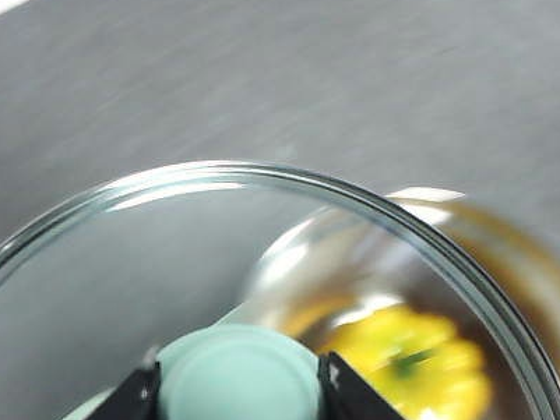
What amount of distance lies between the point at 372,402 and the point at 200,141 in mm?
415

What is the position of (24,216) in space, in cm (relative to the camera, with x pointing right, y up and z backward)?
(-18.4, -0.5, -44.7)

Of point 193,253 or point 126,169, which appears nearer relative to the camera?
point 193,253

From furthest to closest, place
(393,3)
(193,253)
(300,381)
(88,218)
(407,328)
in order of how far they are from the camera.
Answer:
(393,3) > (193,253) > (407,328) > (88,218) > (300,381)

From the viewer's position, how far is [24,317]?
405mm

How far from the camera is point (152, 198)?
6.90 inches

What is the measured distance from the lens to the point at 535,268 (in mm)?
302

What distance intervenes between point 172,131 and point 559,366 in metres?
0.331

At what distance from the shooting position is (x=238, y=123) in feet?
1.679

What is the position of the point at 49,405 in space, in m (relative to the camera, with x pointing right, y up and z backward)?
(-0.139, -0.118, -0.374)

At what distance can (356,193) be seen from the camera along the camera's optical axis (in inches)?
6.92

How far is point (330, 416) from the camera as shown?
105 mm

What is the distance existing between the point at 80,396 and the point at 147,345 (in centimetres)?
5.1

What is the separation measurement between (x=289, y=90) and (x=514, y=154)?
0.187 meters

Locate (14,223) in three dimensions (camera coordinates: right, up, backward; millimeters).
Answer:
(-189, -10, -443)

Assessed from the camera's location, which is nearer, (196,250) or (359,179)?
(196,250)

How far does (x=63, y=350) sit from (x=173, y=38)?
0.296 m

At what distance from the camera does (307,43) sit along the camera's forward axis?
569 mm

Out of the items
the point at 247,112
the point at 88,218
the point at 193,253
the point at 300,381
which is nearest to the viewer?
the point at 300,381

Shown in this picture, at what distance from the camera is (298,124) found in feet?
1.698

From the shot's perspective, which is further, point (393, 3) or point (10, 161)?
point (393, 3)

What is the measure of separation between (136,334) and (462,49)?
382 mm

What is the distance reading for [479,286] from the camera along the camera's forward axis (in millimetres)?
166
